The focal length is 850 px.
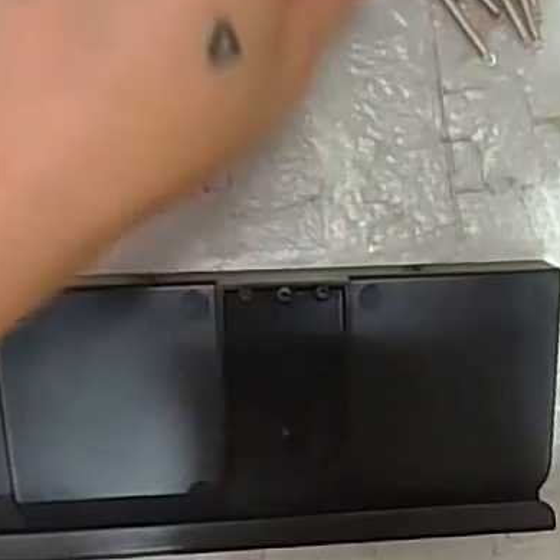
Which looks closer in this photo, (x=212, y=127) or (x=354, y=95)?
(x=212, y=127)

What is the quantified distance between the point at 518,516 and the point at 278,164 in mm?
130

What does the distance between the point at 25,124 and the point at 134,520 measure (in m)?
0.12

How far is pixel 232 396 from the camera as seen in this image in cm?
24.2

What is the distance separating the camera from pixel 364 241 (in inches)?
10.50

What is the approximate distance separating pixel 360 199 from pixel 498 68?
0.203 feet

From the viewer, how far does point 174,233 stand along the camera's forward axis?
265 millimetres

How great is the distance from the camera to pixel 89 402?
25.0 centimetres

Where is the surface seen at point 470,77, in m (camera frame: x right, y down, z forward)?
(0.061, -0.065, 0.270)

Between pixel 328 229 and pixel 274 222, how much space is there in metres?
0.02

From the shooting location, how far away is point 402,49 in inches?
10.61

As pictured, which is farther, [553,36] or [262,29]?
[553,36]

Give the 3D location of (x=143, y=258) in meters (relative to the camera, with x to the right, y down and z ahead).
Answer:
(-0.042, -0.007, 0.262)

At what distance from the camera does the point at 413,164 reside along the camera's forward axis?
0.27 metres

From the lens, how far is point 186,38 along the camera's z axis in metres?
0.18

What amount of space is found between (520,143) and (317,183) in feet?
0.22

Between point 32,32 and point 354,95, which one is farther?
point 354,95

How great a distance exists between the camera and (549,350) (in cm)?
25.2

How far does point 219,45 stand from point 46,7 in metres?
0.04

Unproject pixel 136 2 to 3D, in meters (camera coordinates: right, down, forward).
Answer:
(-0.028, -0.055, 0.171)

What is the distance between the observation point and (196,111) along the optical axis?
7.20 inches
